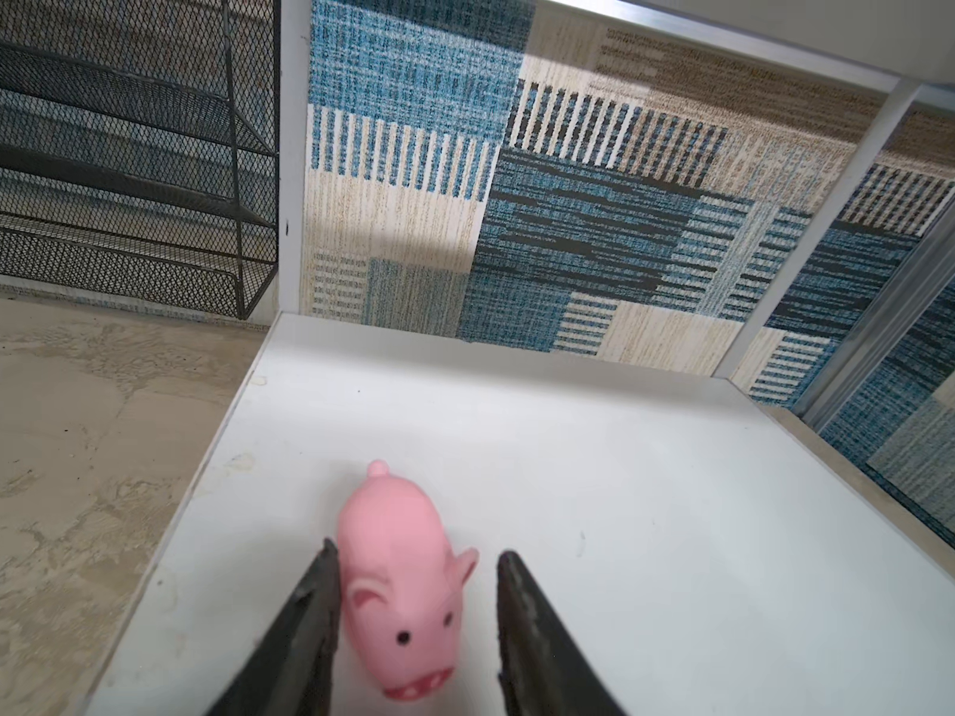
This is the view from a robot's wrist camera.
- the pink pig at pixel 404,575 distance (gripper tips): 0.9 cm
